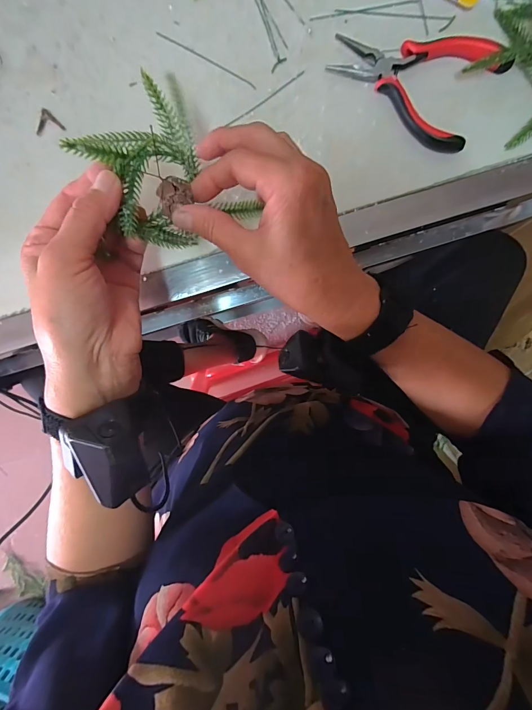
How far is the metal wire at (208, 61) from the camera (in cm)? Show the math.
Edge pixels: (156, 31), (256, 87)
Physical size across the line of sight ≈ 9.4 cm
Size in pixels = √((256 − 156)² + (87 − 31)²) = 115 px
Focal length ≈ 340 px
Depth = focal length × physical size / size in pixels = 340 × 9.4 / 115 = 27.8 cm
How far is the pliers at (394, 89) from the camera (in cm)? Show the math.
Edge pixels: (345, 46), (501, 46)
Physical size across the line of sight ≈ 12.6 cm
Size in pixels = 501 − 345 = 156 px
Depth = focal length × physical size / size in pixels = 340 × 12.6 / 156 = 27.5 cm
